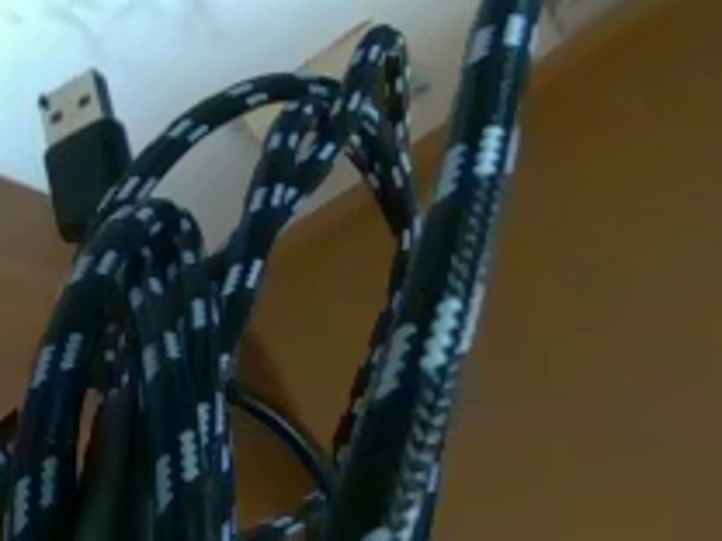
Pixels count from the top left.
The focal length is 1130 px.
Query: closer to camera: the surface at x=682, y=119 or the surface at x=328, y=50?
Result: surface at x=328, y=50
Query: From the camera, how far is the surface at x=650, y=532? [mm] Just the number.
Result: 923
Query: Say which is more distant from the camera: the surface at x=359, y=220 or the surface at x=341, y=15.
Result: surface at x=359, y=220
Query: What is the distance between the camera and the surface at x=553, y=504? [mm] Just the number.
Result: 955
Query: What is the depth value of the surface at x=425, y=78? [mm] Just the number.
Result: 948
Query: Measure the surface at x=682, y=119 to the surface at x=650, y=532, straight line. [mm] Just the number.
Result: 329
